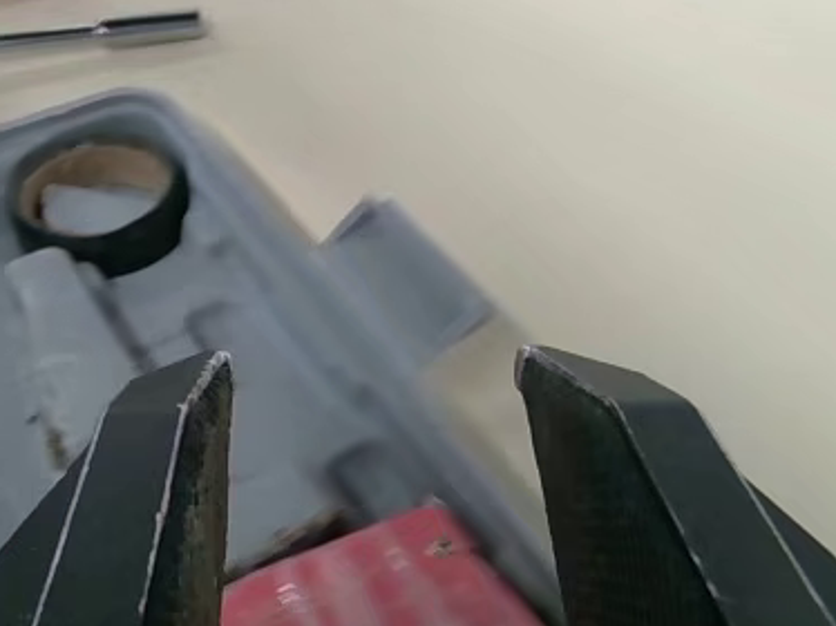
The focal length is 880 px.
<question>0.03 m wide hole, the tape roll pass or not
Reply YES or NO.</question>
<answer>NO</answer>
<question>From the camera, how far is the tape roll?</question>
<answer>around 0.231 m</answer>
